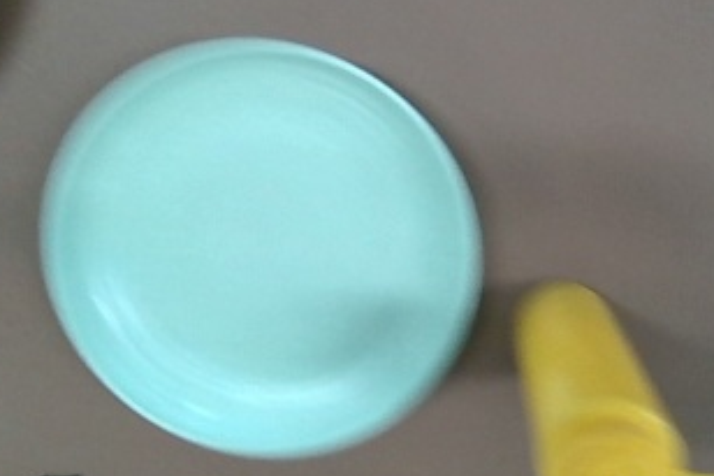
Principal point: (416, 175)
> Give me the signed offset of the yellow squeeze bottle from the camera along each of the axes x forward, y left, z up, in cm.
(30.7, -6.4, -8.6)
